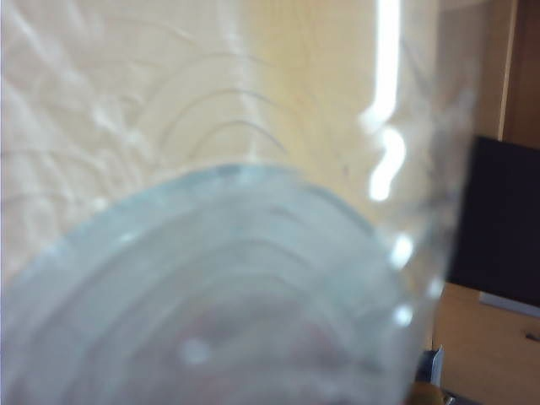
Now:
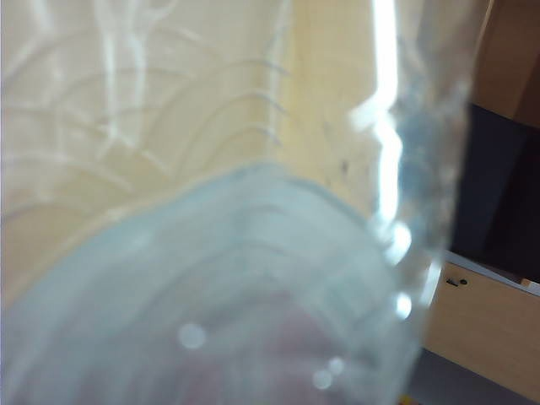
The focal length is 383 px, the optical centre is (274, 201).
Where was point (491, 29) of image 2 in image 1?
[517, 68]
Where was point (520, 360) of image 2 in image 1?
out of view
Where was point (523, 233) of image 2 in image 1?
out of view
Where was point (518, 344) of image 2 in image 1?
out of view
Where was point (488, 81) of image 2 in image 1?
[525, 116]
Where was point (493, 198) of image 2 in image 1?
out of view
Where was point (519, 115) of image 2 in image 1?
out of view
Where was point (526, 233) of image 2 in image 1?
out of view
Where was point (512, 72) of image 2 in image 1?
out of view
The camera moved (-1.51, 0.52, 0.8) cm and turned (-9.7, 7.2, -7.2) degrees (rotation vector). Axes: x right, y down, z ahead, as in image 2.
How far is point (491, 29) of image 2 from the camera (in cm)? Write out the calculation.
Same point in image 1: (517, 68)
Lens distortion: small
With the camera's turn undone = (517, 68) rotated by (9.7, -7.2, 7.2) degrees = (486, 33)
Disparity in x = 486 - 491 = -5 px, too small to triangulate
Depth by eye ≈ 129.4 cm
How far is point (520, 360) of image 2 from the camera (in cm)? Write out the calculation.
Same point in image 1: out of view, so can't triangulate
Depth by eye ≈ 142.4 cm
